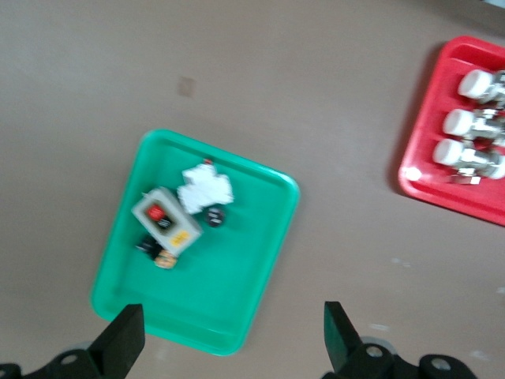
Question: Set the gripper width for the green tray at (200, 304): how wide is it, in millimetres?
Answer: It measures about 265 millimetres.

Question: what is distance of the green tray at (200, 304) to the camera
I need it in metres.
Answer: About 0.54 metres.

